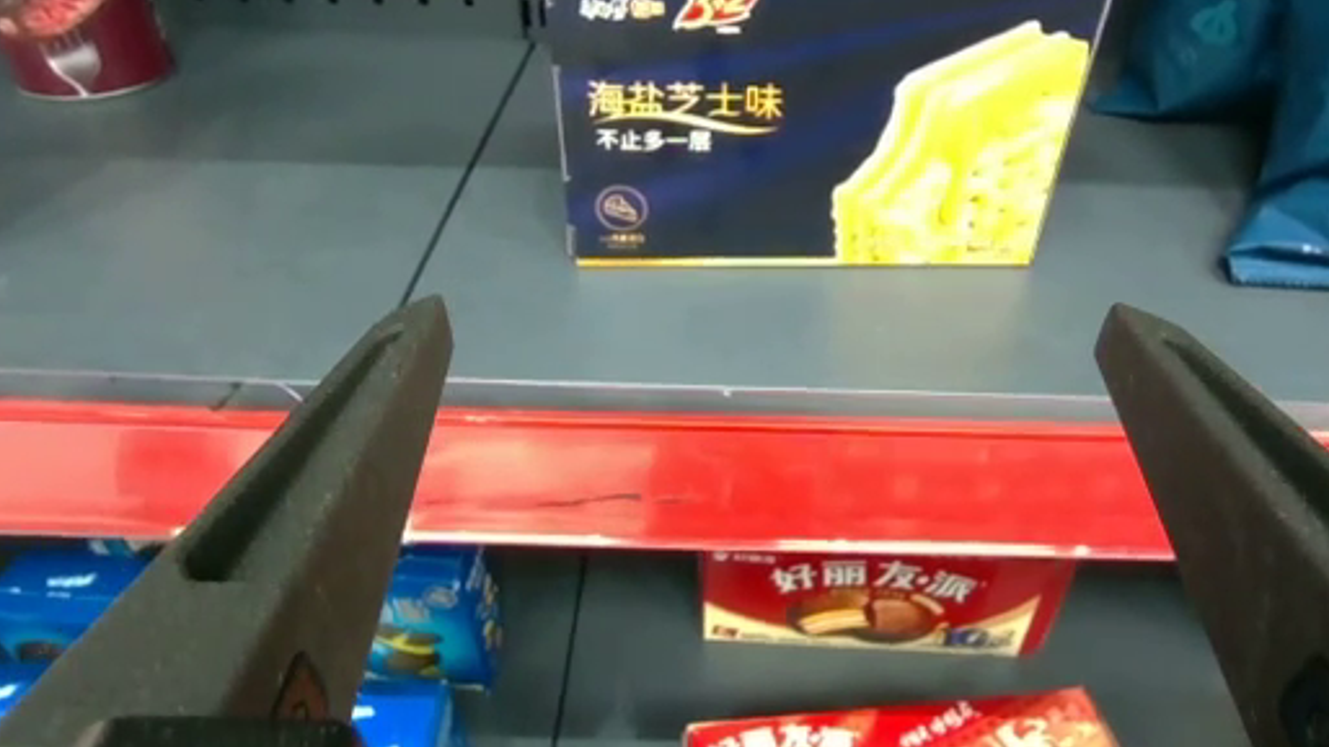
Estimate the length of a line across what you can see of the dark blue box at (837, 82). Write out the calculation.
Physical size ~ 15.7 cm
Edge pixels: (554, 85), (1084, 81)
Size in the image = sqrt((1084 - 554)**2 + (85 - 81)**2) = 530 px
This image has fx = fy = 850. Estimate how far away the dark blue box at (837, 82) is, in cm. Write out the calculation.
Depth = focal length * physical size / size in the image = 850 * 15.7 / 530 = 25.2 cm
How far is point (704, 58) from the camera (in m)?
0.244
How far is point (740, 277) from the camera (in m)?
0.282
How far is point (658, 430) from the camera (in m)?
0.237
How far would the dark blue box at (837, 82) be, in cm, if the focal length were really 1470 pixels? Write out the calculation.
Depth = focal length * physical size / size in the image = 1470 * 15.7 / 530 = 43.5 cm
